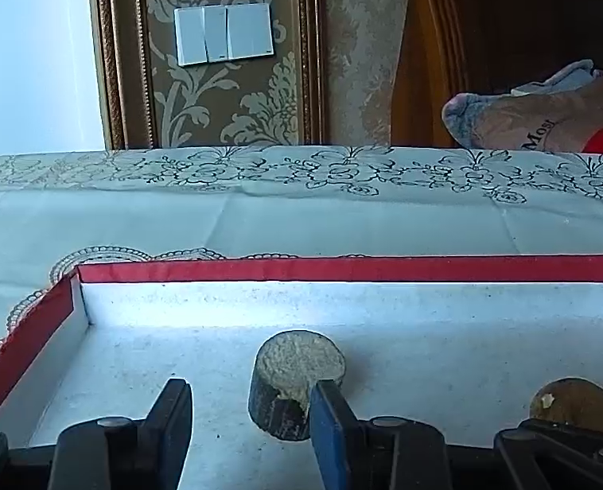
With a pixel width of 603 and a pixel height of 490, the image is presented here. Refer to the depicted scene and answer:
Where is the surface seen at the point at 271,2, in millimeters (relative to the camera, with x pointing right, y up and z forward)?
(-45, 406, 944)

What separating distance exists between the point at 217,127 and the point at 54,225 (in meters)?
0.560

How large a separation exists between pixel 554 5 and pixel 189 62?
1.086 m

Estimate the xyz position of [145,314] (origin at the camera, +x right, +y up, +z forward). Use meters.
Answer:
(-0.077, -0.035, 0.289)

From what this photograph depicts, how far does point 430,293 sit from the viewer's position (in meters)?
0.289

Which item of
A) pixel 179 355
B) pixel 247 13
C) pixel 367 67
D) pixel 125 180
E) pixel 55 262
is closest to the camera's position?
pixel 179 355

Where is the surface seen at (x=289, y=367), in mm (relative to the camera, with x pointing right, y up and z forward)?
(-4, -44, 215)

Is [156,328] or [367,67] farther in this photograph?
[367,67]

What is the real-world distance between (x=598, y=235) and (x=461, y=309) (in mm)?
179

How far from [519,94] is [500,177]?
34.79 inches

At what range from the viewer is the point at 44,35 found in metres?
0.768

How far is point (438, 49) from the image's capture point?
111.9 centimetres

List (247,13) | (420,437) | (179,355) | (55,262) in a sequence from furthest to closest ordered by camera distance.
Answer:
(247,13)
(55,262)
(179,355)
(420,437)

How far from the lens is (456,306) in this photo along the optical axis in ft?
0.950

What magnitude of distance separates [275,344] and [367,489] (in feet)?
0.410

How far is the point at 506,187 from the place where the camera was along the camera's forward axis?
483mm

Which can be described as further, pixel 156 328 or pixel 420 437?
pixel 156 328

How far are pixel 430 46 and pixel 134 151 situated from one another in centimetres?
75.1

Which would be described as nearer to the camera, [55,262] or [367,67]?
[55,262]

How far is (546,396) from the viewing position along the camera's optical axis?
17.1 cm

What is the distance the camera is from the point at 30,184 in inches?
20.36

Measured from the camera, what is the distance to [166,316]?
289mm

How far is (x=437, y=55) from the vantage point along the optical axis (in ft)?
3.694
